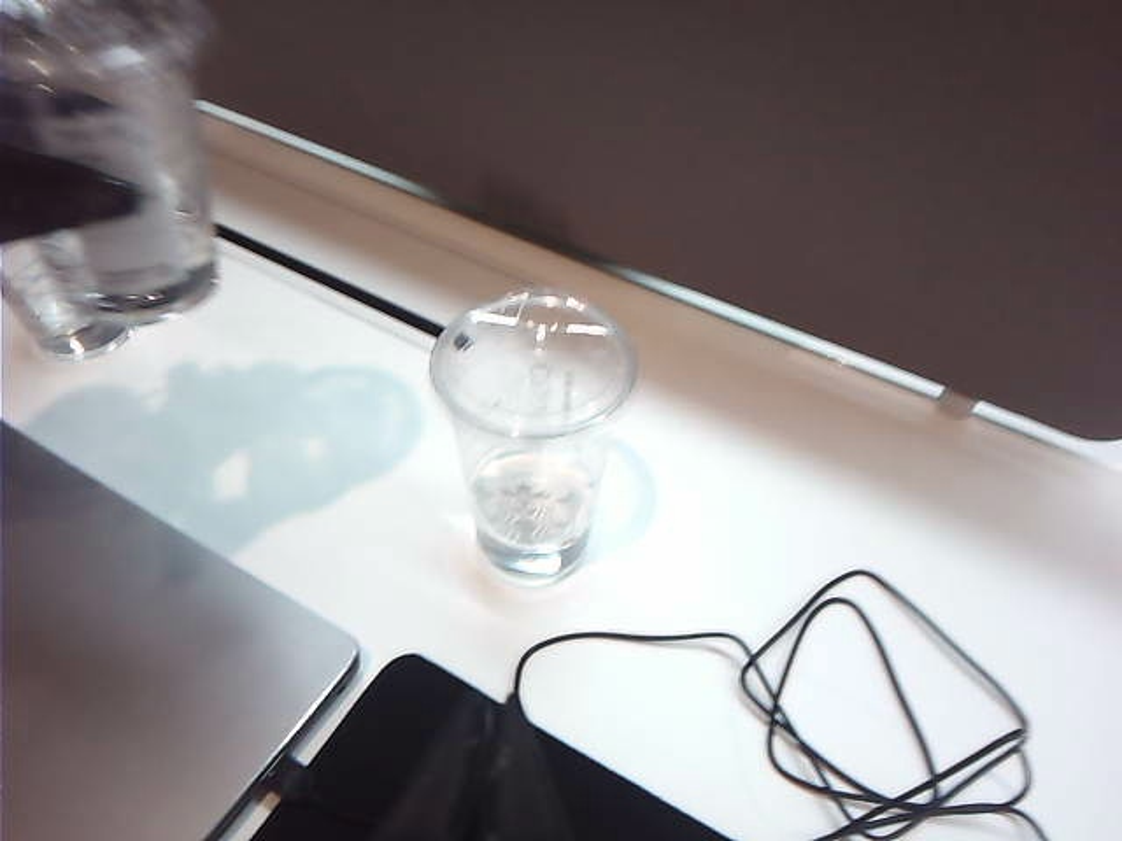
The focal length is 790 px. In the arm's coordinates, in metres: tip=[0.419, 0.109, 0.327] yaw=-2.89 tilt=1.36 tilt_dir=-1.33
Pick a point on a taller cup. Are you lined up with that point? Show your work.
Taller cup: at (528, 438)
Going straight down, the gripper lands: below the picture
Gap right in the picture ~ -0.004 m
Gap up in the picture ~ 0.196 m
Picture right, in the arm's axes = (cos(yaw), sin(yaw)) = (cos(-2.89), sin(-2.89)) = (-0.969, -0.249)
Picture up, in the arm's axes = (-sin(yaw), cos(yaw)) = (0.249, -0.969)
Move = gap right * picture right + gap up * picture up = -0.004 * (-0.969, -0.249) + 0.196 * (0.249, -0.969) = (0.053, -0.189) m
Target = tip + move = (0.419, 0.109) + (0.053, -0.189) = (0.472, -0.080) m
Length of the move = sqrt(0.053**2 + (-0.189)**2) = 0.196 m
Lined up (within 0.02 m)? 0.196 >= 0.02, so no
